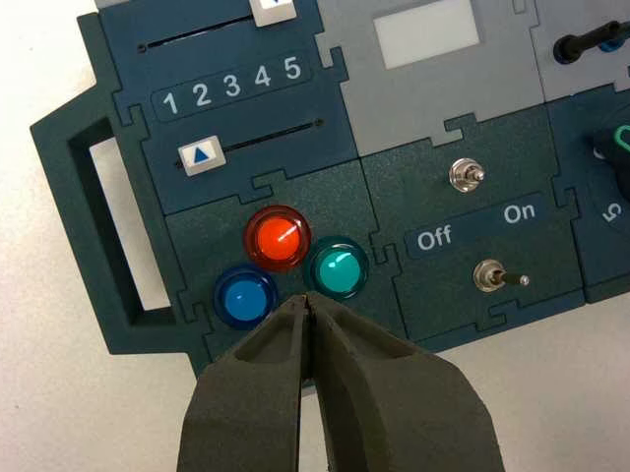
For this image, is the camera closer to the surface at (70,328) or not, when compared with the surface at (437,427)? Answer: No.
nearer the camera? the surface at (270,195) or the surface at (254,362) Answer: The surface at (254,362).
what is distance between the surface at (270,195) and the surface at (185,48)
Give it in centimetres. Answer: Approx. 7.9 centimeters.
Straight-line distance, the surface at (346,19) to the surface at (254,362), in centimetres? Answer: Approx. 17.7 centimeters.
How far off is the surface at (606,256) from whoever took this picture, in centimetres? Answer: Approx. 23.7 centimeters.
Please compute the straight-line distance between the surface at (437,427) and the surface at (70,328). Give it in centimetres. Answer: Approx. 27.5 centimeters.
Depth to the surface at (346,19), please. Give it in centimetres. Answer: Approx. 20.5 centimeters.
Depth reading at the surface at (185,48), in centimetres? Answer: Approx. 19.4 centimeters.
